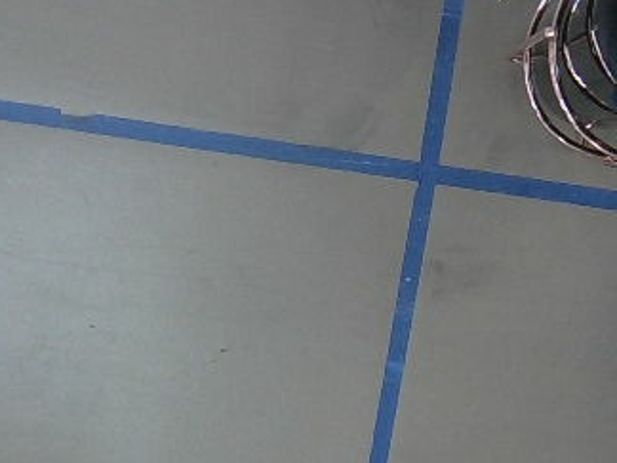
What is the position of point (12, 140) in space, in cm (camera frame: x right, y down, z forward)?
(-15.2, -4.6, 46.6)

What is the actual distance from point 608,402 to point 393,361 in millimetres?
117

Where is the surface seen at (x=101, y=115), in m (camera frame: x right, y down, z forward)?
(-0.105, -0.058, 0.460)

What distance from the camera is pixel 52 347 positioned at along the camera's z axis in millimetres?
479

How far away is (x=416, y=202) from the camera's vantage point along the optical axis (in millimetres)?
451

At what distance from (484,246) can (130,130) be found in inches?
7.50

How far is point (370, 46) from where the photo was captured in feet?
1.455

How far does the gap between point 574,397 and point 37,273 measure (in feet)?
0.961

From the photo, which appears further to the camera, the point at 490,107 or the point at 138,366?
the point at 138,366

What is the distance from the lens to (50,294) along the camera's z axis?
0.475 metres

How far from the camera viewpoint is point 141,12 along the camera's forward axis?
452mm

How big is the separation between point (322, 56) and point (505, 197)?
0.380ft

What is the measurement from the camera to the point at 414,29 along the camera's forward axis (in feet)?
1.445

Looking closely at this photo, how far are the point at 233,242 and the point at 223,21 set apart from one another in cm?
11.0

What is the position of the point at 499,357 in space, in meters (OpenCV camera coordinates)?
(0.101, 0.066, 0.458)

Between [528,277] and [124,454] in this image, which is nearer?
[528,277]

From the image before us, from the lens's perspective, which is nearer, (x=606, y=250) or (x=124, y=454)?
(x=606, y=250)

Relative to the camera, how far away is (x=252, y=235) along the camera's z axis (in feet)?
1.513

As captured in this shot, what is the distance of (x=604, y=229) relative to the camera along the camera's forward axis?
44.4cm

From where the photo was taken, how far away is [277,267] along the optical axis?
0.462 m

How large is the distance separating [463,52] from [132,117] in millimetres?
170
